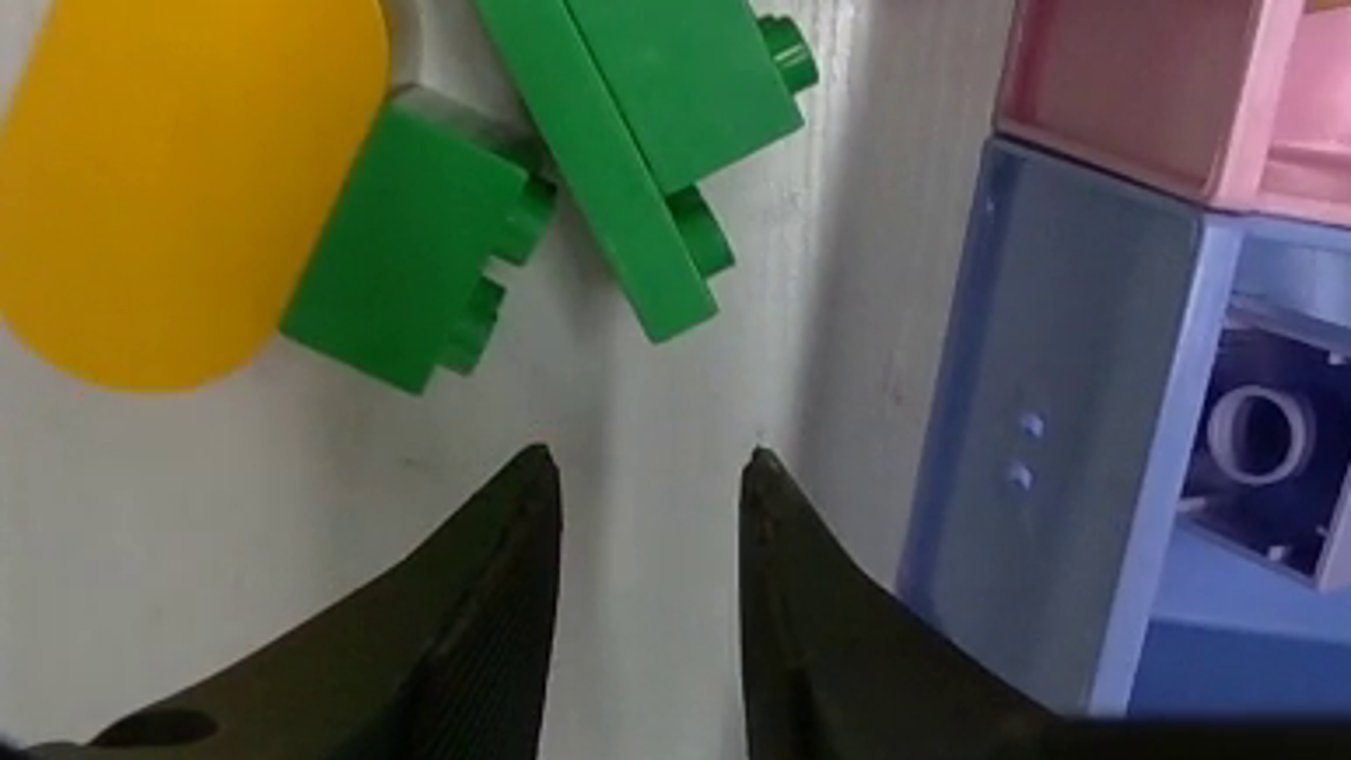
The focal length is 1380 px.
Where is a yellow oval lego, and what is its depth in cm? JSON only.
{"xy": [204, 78], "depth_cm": 15.8}
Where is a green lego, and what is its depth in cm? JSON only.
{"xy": [446, 194], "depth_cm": 16.4}
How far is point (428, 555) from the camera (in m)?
0.113
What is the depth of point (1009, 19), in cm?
19.5
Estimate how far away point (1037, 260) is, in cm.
17.2
